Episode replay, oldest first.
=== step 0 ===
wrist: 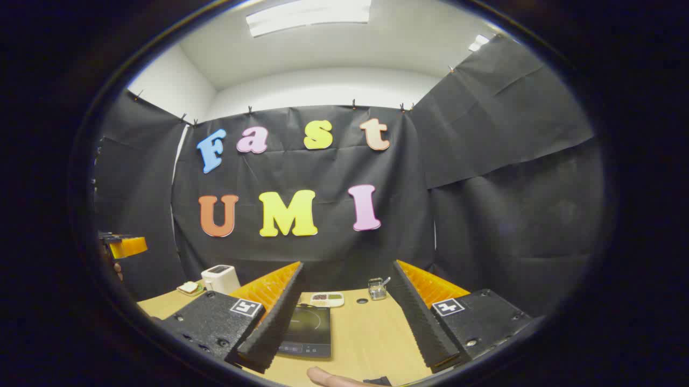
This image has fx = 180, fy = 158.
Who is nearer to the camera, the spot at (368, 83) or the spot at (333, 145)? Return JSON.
{"value": "spot at (333, 145)"}
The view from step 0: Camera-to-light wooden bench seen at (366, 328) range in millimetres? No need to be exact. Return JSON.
{"value_mm": 442}
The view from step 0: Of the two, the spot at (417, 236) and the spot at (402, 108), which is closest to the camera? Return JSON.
{"value": "spot at (417, 236)"}
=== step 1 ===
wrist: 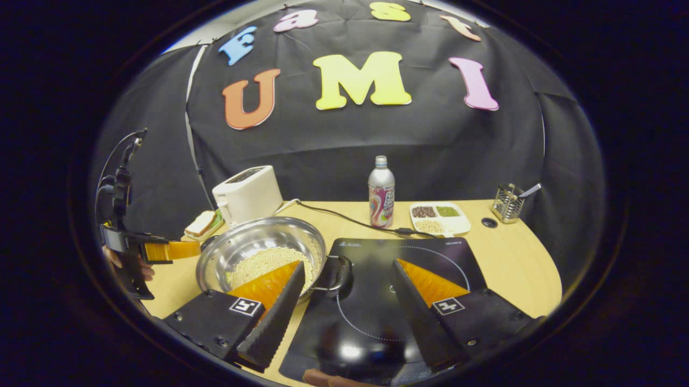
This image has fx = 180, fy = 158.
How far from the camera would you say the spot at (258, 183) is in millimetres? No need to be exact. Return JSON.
{"value_mm": 485}
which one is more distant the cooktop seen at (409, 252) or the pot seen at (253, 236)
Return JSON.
{"value": "pot"}
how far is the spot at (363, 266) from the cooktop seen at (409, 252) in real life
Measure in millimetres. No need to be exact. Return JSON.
{"value_mm": 87}
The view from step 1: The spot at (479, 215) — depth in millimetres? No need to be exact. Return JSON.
{"value_mm": 409}
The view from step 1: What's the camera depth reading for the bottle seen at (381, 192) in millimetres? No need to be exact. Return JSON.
{"value_mm": 400}
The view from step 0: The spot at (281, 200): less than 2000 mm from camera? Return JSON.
{"value": true}
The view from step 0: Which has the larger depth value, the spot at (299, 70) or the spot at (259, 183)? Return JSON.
{"value": "spot at (299, 70)"}
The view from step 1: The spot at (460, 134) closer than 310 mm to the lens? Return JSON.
{"value": false}
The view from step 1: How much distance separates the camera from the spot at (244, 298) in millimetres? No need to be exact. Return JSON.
{"value_mm": 73}
